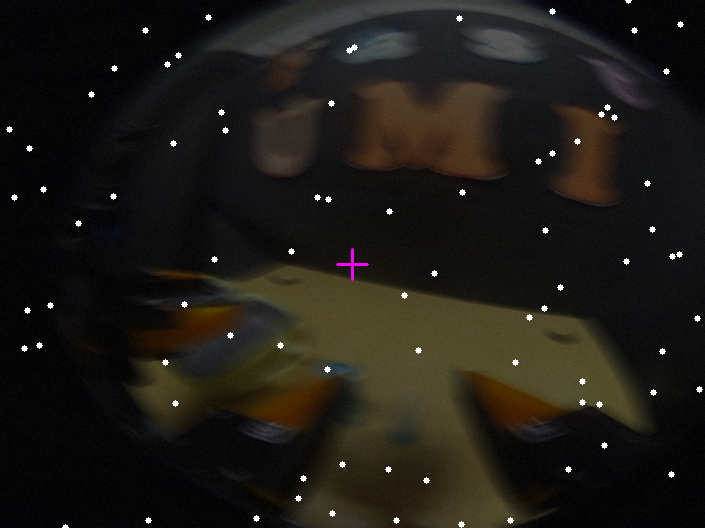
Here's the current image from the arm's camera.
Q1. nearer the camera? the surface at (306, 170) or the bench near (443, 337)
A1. the bench near (443, 337)

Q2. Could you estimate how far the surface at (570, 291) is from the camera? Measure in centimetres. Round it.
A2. approximately 43 cm

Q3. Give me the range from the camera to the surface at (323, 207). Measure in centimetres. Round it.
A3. approximately 70 cm

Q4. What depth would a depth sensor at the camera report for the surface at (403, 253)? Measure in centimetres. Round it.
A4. approximately 64 cm

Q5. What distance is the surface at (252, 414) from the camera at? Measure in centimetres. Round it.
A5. approximately 9 cm

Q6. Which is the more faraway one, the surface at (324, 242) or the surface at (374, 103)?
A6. the surface at (324, 242)

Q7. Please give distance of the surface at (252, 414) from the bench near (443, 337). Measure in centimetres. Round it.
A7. approximately 46 cm

